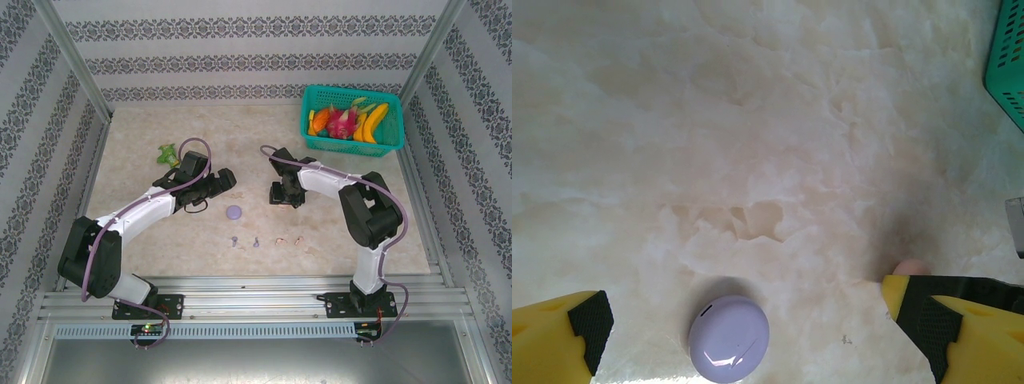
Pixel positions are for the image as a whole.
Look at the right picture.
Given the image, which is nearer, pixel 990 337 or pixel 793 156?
pixel 990 337

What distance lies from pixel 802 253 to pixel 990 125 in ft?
1.00

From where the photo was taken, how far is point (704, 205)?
0.19 meters

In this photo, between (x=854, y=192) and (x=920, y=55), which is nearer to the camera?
(x=854, y=192)

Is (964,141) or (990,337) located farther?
(964,141)

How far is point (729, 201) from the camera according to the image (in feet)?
0.65

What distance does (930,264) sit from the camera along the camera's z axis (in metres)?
0.31

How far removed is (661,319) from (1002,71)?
40.5 centimetres

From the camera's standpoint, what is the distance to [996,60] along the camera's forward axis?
345 millimetres

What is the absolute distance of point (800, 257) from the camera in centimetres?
22.7

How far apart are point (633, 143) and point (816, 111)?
0.430 feet

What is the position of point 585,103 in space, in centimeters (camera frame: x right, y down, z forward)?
(-8.9, -4.6, 15.6)

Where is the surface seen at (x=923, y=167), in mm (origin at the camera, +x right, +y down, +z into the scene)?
(155, -26, 301)

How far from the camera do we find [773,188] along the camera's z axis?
0.702 ft

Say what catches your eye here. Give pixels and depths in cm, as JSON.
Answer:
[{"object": "purple case", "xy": [729, 339], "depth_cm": 17.6}]

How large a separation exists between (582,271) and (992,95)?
0.44 m

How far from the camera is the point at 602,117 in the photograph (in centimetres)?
16.0

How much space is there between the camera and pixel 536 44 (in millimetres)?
145
